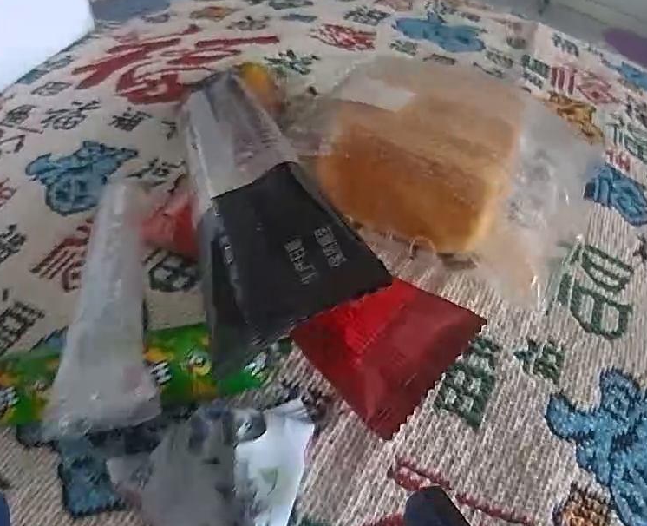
* **distance camera to the surface at [82, 172] (cm):** 24.1
* **the surface at [361, 80] / the surface at [205, 207] distance (cm):** 9.7
* **measured depth of the surface at [306, 47] (cm):** 34.4
* **measured distance the surface at [383, 435] to the surface at [82, 172] (cm):** 19.1
* **true distance the surface at [292, 288] to the surface at [306, 47] (cm):** 27.8
* **estimated depth of the surface at [361, 80] (cm):** 21.1
